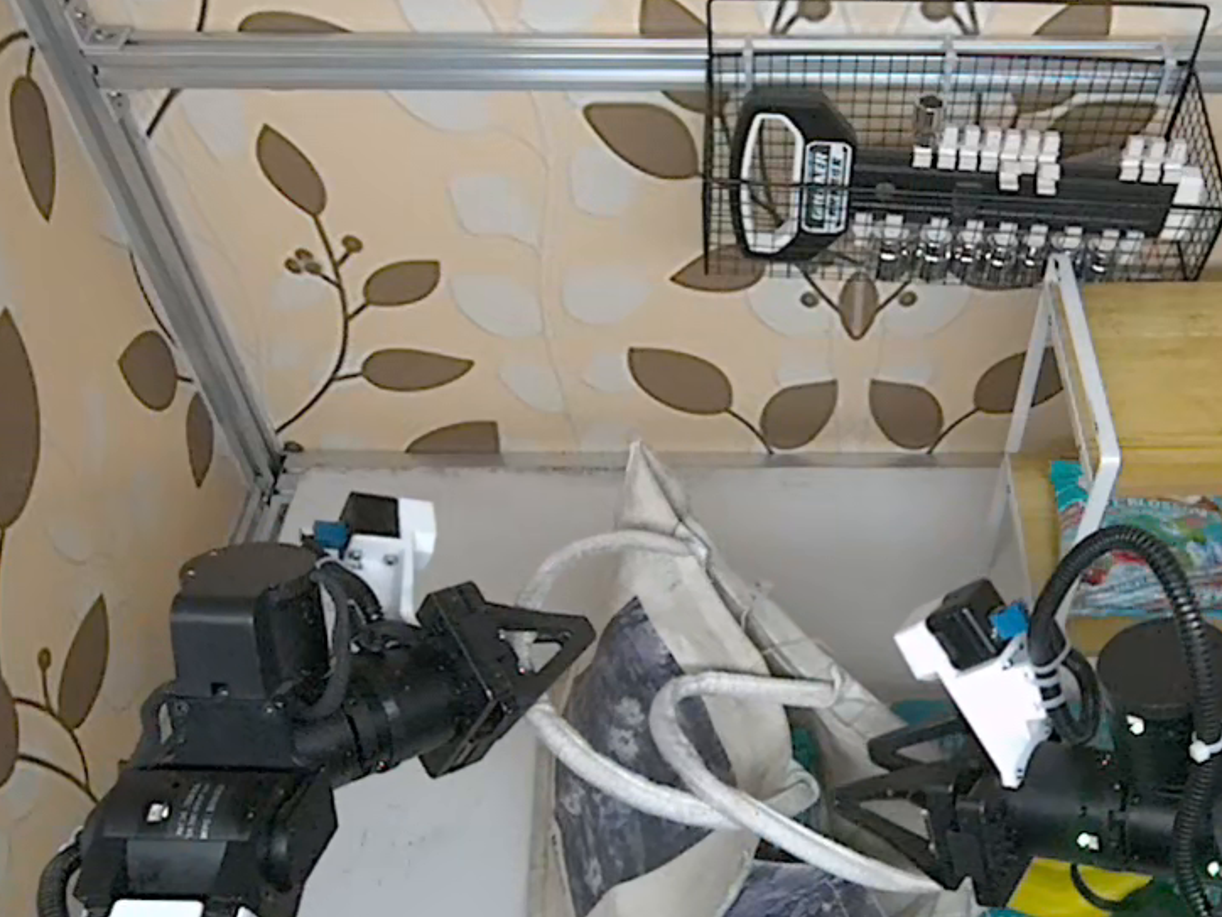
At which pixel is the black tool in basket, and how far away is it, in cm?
(800, 186), 85.4 cm
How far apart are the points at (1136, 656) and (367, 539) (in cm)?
39.0
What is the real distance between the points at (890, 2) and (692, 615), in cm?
48.4
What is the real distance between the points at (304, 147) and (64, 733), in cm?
50.2
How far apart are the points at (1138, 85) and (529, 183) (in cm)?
48.8
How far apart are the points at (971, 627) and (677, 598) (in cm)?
28.6
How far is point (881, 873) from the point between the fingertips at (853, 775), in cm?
5.7
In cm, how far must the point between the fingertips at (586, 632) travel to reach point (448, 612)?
10.8
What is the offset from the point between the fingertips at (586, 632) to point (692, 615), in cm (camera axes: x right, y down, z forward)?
5.3, -0.7, 10.0
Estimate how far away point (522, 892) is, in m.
0.935
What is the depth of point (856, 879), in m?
0.677
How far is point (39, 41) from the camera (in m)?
0.905
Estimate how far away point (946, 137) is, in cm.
82.8
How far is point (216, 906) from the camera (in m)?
0.474
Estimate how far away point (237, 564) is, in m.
0.539
